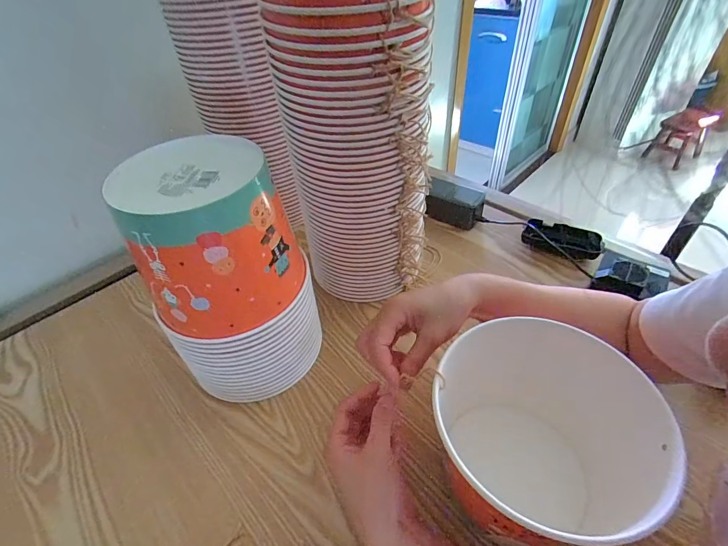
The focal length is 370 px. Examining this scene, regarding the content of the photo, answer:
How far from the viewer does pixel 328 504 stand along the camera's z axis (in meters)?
0.348

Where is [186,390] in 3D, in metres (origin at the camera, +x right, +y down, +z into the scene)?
(-0.211, 0.140, 0.444)

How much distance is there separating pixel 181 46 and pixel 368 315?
43.8 cm

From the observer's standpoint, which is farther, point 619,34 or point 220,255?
point 619,34

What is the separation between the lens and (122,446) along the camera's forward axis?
40.1 centimetres

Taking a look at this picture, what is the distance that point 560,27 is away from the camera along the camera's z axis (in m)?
1.848

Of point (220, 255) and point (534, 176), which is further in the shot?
point (534, 176)

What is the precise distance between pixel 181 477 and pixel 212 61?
0.505m

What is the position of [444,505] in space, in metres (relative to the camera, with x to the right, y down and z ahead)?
(0.075, 0.217, 0.347)

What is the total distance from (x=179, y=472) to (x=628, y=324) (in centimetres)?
48.3

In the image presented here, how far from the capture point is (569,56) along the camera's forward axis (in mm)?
2021

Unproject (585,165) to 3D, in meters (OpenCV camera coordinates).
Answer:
(1.469, -0.713, 2.476)

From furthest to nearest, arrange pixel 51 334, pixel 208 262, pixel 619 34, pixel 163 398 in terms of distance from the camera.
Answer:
pixel 619 34
pixel 51 334
pixel 163 398
pixel 208 262

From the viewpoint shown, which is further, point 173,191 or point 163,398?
point 163,398

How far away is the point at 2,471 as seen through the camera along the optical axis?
14.99 inches

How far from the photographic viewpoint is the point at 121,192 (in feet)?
0.942

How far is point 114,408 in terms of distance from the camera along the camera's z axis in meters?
0.433

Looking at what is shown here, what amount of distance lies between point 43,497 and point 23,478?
0.035 metres

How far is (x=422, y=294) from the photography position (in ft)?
1.111

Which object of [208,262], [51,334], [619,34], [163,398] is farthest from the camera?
[619,34]

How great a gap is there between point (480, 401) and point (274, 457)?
0.220 m

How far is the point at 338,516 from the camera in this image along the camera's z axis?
1.116 ft
